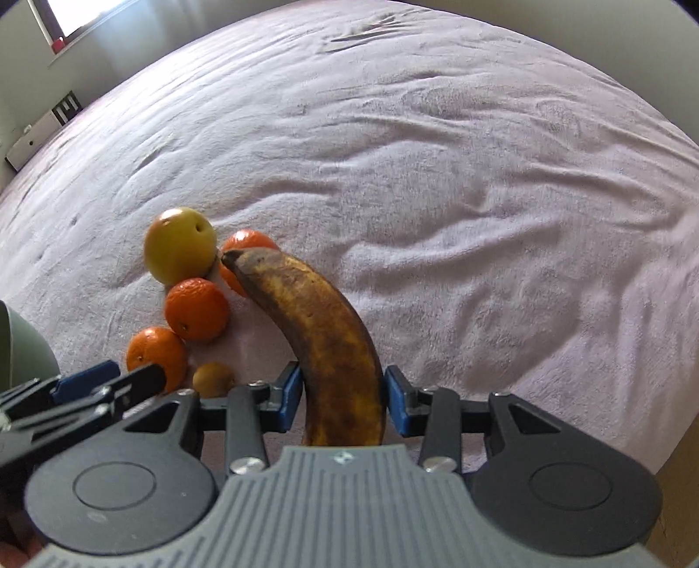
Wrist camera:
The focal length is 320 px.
camera range to point <105, 154>: 50 cm
the brown overripe banana at <318, 331>/point <109, 112> closer to camera: the brown overripe banana at <318, 331>
the wide mauve blanket at <437, 174> camera range: 26 cm
the small brown fruit at <213, 379> depth estimate: 19 cm
more distant of point <403, 360> / point <307, 30>: point <307, 30>
